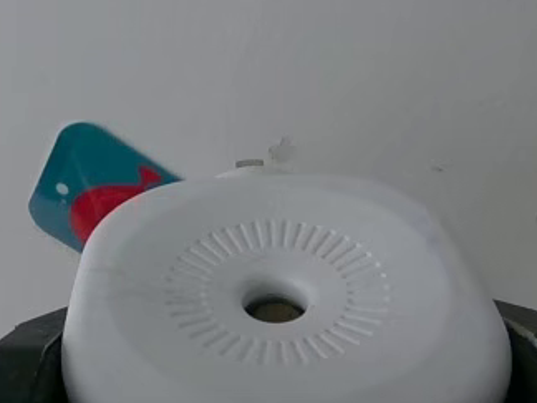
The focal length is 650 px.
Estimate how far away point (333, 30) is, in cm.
23.3
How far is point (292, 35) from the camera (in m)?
0.239
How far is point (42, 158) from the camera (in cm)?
31.1
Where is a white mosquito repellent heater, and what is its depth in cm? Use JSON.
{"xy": [285, 347], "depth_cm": 7.6}
